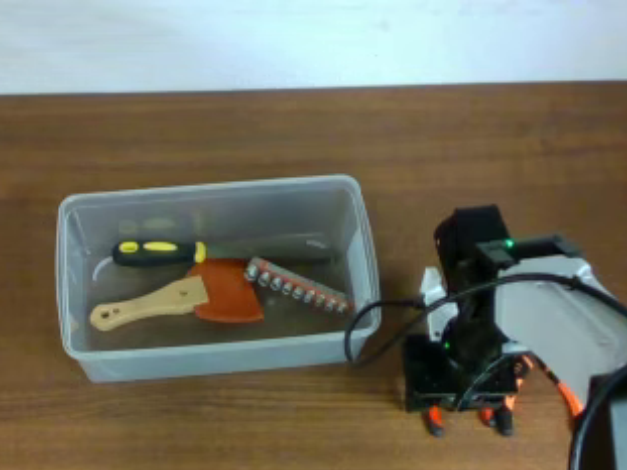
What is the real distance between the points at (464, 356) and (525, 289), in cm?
15.6
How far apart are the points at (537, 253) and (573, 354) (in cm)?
12.6
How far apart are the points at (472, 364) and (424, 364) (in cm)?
6.2
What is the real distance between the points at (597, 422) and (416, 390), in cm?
32.8
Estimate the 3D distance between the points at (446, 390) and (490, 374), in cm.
4.6
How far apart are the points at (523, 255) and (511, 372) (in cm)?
20.3
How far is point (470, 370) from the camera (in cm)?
81.6
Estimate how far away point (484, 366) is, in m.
0.816
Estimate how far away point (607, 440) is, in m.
0.512
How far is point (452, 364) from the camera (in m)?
0.828
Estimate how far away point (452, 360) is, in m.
0.824
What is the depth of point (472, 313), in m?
0.733
